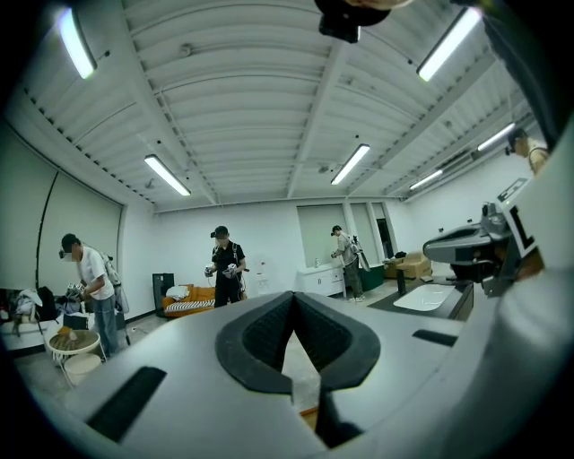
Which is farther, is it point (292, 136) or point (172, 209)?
point (172, 209)

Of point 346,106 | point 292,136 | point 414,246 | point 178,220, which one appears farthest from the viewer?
point 414,246

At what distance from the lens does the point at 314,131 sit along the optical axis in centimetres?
152.9

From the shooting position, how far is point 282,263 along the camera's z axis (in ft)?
10.341

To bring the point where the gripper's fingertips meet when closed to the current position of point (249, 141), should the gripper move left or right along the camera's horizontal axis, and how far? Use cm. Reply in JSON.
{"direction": "left", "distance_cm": 59.8}

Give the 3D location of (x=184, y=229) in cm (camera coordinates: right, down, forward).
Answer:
(-264.1, 4.3, 288.5)

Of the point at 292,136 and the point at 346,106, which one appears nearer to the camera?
the point at 346,106

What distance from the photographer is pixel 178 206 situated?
9.382 ft

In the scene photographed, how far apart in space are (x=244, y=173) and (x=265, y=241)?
1.606m

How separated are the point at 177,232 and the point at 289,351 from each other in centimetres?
348.9

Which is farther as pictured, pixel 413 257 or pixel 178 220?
pixel 178 220

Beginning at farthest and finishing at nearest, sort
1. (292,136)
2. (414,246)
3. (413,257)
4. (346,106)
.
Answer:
(414,246)
(413,257)
(292,136)
(346,106)

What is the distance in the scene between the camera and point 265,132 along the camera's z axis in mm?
1637

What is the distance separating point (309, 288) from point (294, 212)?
6.171ft

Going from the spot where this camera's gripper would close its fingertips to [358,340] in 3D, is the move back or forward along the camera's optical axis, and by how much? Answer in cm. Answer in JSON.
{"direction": "back", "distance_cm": 5.7}

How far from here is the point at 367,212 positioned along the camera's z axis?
4152 mm

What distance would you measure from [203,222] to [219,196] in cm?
76.2

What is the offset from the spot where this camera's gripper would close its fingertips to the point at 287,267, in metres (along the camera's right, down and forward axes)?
(-0.073, 0.907, 3.037)

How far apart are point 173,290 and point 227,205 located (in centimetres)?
236.4

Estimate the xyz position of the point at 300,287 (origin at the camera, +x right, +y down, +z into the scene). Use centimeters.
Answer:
(25.0, 141.0, 301.8)

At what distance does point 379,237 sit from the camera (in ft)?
12.622

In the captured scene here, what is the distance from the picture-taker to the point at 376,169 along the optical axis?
8.256 feet

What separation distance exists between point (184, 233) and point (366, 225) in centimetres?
520.2

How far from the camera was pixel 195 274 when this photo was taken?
2.716 meters

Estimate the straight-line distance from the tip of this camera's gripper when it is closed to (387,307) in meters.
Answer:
0.829

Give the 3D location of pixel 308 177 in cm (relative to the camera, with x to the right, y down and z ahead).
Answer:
(42.4, -112.1, 295.2)

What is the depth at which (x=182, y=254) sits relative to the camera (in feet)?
9.019
